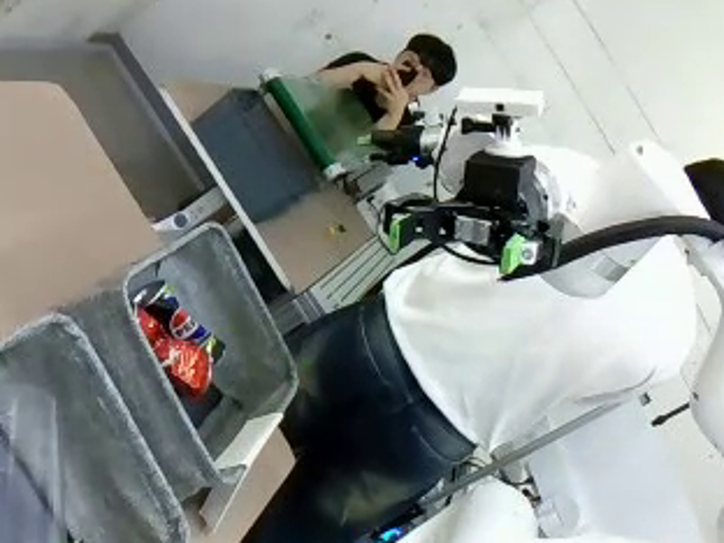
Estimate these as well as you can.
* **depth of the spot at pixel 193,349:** 0.90 m
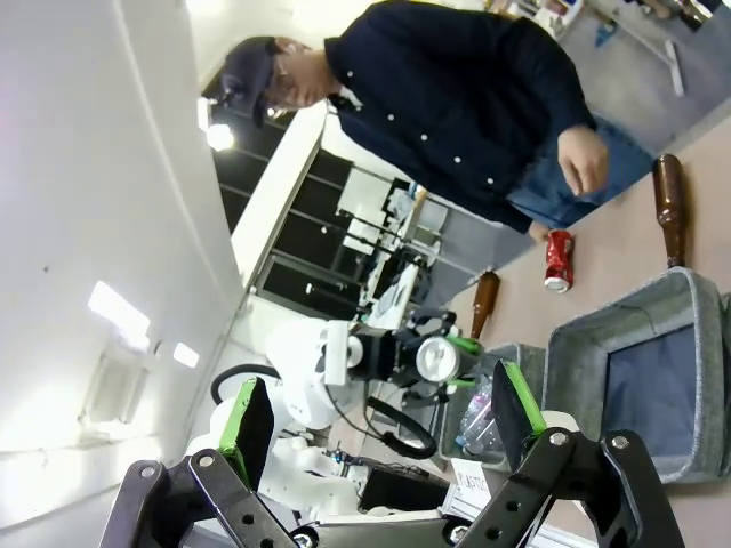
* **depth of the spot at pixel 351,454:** 2.05 m
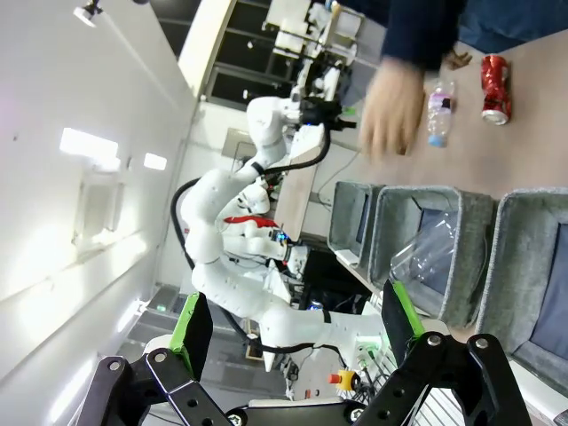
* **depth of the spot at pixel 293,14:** 4.38 m
